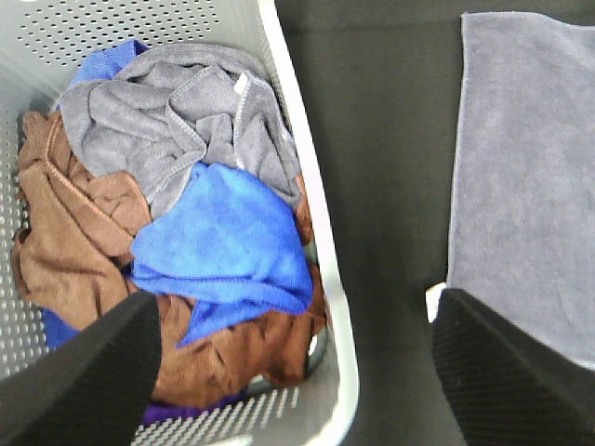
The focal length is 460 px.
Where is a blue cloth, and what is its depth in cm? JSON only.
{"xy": [224, 241], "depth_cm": 38.0}
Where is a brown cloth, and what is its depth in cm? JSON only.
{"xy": [66, 233], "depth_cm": 38.3}
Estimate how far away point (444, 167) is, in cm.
45.0
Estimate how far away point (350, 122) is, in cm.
46.5
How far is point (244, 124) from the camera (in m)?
0.401
